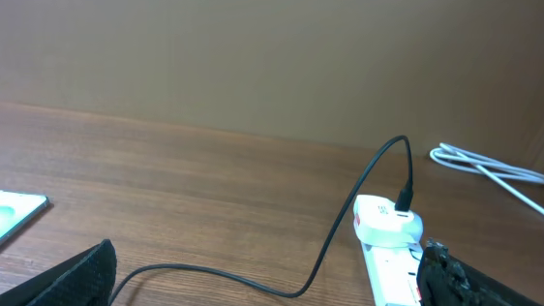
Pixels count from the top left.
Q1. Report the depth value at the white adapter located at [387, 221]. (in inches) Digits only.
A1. 13.3

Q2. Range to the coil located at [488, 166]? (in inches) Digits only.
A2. 24.0

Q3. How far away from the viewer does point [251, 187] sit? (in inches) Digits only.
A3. 18.3

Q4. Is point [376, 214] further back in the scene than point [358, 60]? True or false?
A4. False.

